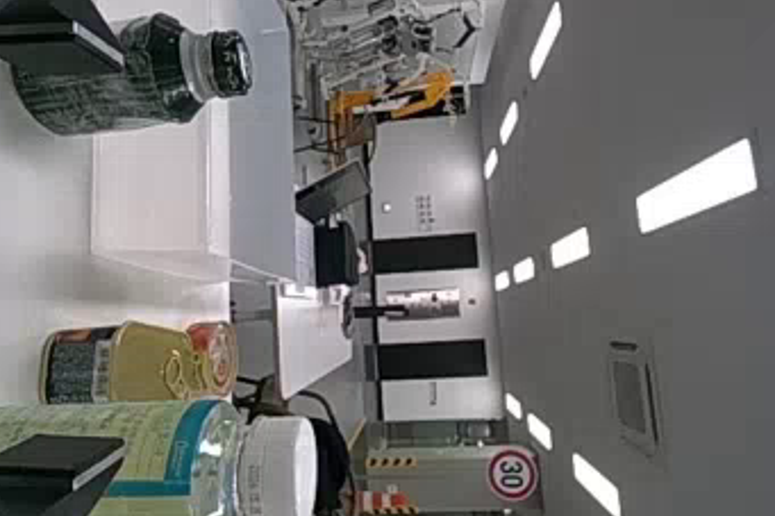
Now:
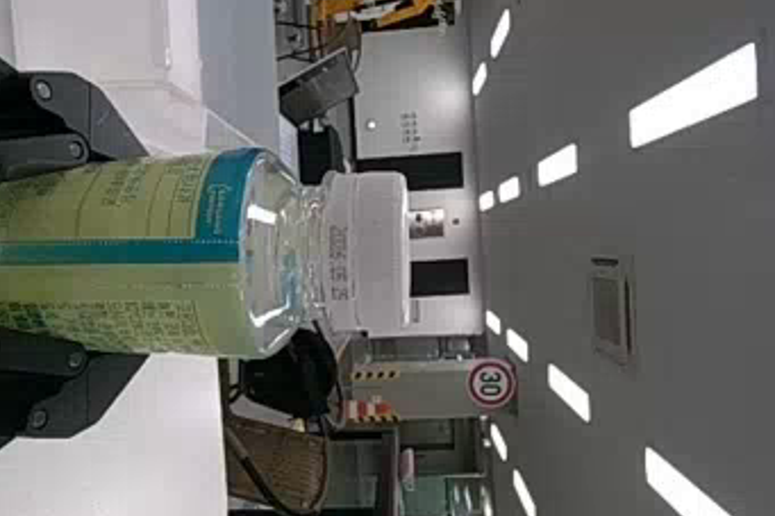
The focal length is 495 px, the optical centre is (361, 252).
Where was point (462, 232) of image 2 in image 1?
[478, 313]
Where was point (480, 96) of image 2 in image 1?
[492, 180]
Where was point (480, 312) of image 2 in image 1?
[500, 395]
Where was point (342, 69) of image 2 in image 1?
[355, 176]
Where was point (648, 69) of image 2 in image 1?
[652, 159]
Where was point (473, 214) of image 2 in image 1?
[489, 295]
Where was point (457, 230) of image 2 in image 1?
[474, 310]
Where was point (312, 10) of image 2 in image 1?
[331, 104]
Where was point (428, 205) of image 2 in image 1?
[443, 285]
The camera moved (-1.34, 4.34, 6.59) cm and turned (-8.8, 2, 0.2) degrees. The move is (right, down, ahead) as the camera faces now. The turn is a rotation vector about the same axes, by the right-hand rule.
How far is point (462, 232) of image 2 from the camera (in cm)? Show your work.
Same point in image 1: (478, 313)
Lens distortion: small
Corrected for the turn = (478, 313) rotated by (8.8, -2, -0.2) degrees = (459, 236)
Parallax in y = 236 - 232 = 4 px, too small to triangulate
Depth ~ 575.1 cm
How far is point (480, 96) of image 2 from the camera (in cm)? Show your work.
Same point in image 1: (492, 180)
Lens distortion: small
Corrected for the turn = (492, 180) rotated by (8.8, -2, -0.2) degrees = (477, 100)
Parallax in y = 100 - 96 = 4 px, too small to triangulate
Depth ~ 568.1 cm
